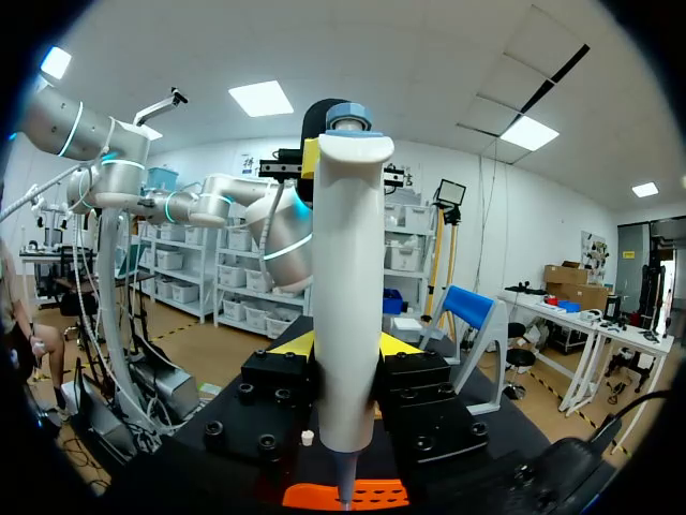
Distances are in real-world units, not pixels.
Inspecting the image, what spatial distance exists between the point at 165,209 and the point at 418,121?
2522mm

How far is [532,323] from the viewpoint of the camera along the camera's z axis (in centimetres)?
236.2

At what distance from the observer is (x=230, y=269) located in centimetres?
229.0

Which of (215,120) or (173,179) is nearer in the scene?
(215,120)

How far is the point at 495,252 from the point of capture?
2.577 meters

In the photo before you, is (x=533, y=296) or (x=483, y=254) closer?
(x=533, y=296)

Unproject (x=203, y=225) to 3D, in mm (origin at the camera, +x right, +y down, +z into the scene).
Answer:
(-501, -86, 666)

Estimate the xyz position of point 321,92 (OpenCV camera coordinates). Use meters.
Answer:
(-0.270, -1.593, 1.874)

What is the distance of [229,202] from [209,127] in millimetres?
2825

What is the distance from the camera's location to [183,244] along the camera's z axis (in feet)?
7.687

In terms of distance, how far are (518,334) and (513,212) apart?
184.2 centimetres

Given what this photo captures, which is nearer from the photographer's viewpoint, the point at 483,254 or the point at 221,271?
the point at 221,271

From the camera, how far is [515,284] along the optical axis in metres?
2.535

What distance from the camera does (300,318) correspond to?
102.2 centimetres

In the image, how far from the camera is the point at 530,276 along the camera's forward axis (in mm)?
2513

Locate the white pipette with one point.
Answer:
(345, 280)

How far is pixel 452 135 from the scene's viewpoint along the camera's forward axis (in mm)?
2319

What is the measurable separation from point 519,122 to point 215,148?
13.691 ft
